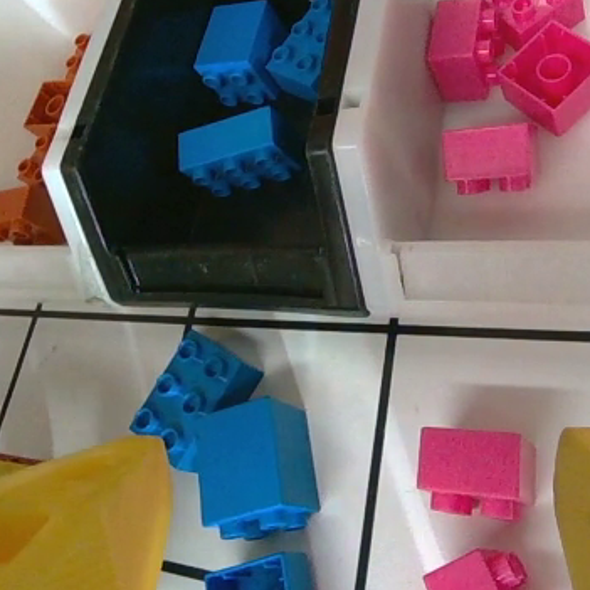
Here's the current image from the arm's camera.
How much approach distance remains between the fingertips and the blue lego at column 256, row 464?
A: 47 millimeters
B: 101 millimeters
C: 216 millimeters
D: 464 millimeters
B
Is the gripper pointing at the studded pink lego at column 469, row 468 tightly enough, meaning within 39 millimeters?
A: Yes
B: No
B
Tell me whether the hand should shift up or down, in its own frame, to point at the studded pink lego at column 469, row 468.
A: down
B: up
A
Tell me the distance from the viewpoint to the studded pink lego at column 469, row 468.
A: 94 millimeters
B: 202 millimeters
B
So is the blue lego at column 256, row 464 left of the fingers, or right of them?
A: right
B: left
B
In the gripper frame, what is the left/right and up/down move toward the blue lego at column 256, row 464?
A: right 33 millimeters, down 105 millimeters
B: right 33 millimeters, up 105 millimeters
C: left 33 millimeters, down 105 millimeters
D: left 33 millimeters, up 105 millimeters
C
